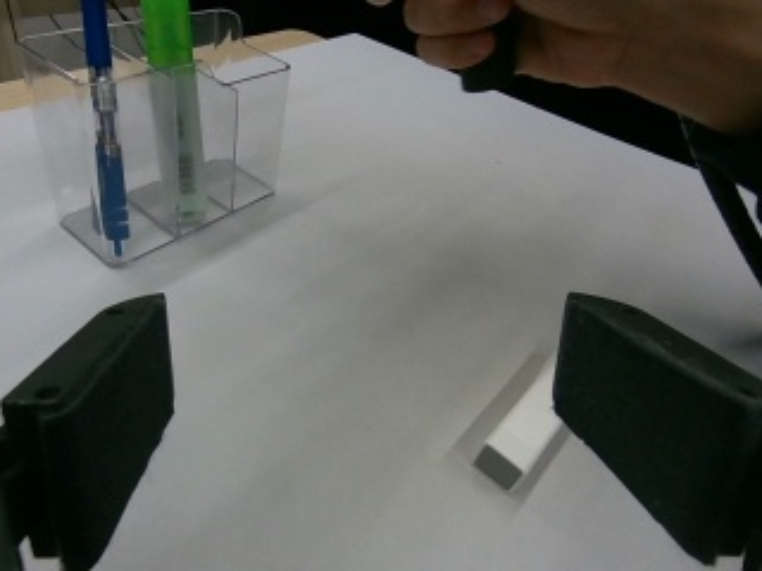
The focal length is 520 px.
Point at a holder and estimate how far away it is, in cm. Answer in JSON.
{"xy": [198, 170], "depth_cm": 28.1}
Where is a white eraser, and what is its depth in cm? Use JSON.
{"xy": [517, 441], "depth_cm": 20.7}
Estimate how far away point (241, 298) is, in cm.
27.3
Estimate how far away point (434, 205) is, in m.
0.372
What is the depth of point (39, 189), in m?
0.316
